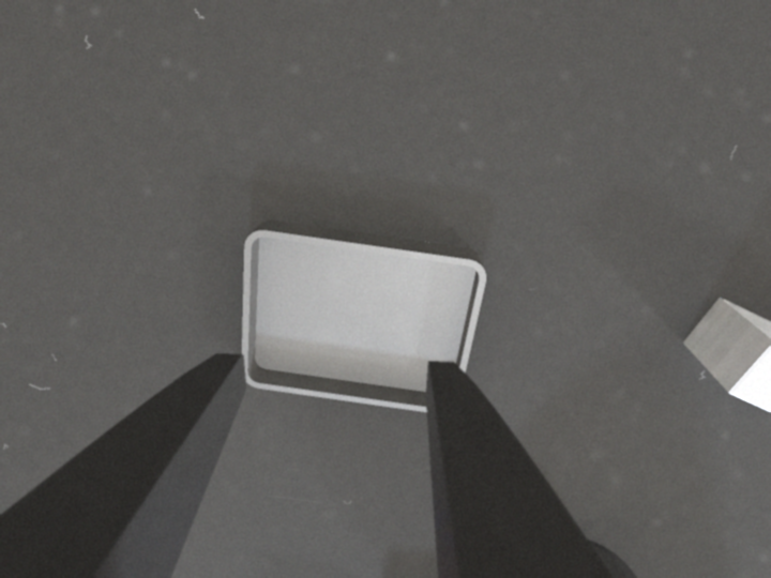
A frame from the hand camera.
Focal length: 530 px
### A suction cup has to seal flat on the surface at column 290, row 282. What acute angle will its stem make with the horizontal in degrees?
90°

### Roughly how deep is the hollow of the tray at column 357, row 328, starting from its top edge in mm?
10 millimetres

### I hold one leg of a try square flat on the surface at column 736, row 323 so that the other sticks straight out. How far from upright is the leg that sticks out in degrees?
90°

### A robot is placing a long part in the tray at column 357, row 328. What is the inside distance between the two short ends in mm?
76 millimetres

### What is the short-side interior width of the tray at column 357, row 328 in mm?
58 millimetres

